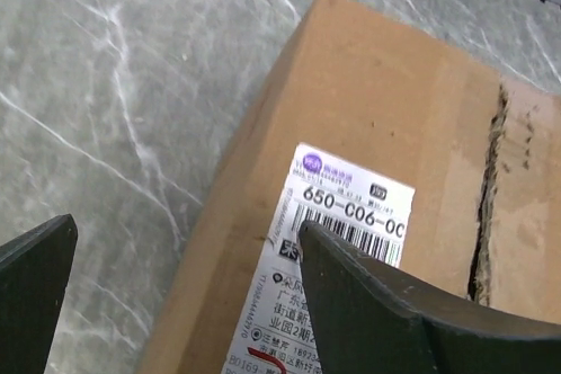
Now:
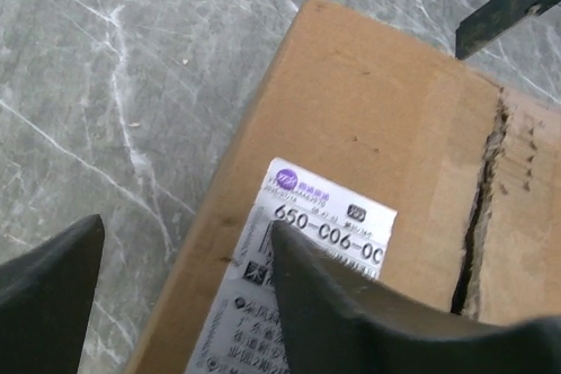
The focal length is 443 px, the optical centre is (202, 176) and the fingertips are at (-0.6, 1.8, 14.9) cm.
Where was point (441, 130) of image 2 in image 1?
[449, 114]
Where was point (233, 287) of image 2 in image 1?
[270, 264]
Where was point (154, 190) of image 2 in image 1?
[161, 182]
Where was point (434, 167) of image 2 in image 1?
[445, 148]
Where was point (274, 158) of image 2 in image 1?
[299, 143]
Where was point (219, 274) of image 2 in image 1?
[256, 252]
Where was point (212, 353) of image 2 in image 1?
[255, 324]
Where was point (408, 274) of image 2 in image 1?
[429, 246]
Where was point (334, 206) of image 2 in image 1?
[357, 186]
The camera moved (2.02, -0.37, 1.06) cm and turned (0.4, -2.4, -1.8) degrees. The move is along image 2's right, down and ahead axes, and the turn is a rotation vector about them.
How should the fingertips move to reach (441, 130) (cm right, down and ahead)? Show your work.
In image 1: (449, 114)
Lens distortion: small
Without the rotation = (449, 114) rotated by (-0.4, 2.4, 1.8) degrees = (476, 124)
Disparity in x = 476 - 441 = 35 px
Pixels from centre = 476 - 202 = 274 px
Depth = (focal length * move right - pixels from centre * move ahead) / disparity = (443 * 2.02 - 274 * 1.06) / 35 = (894.86 - 290.44) / 35 = 604.42 / 35 = 17.3 cm
Right of the camera = (x - centre x) * depth / focal length = (441 - 202) * 17.3 / 443 = 9.3 cm
Down from the camera = (y - centre y) * depth / focal length = (130 - 176) * 17.3 / 443 = -1.8 cm
Offset = (right, down, depth) - fingertips = (9.3, -1.8, 17.3) - (-0.6, 1.8, 14.9) = (9.9, -3.6, 2.4) cm
Is that point where the fingertips would close? no
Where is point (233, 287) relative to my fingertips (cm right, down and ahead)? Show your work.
In image 1: (270, 264)
Lens distortion: small
Without the rotation = (270, 264) rotated by (-0.4, 2.4, 1.8) degrees = (286, 270)
Disparity in x = 286 - 233 = 53 px
Pixels from centre = 286 - 202 = 84 px
Depth = (focal length * move right - pixels from centre * move ahead) / disparity = (443 * 2.02 - 84 * 1.06) / 53 = (894.86 - 89.04) / 53 = 805.82 / 53 = 15.2 cm
Right of the camera = (x - centre x) * depth / focal length = (233 - 202) * 15.2 / 443 = 1.1 cm
Down from the camera = (y - centre y) * depth / focal length = (287 - 176) * 15.2 / 443 = 3.8 cm
Offset = (right, down, depth) - fingertips = (1.1, 3.8, 15.2) - (-0.6, 1.8, 14.9) = (1.7, 2.0, 0.3) cm
Is that point where the fingertips would close? maybe
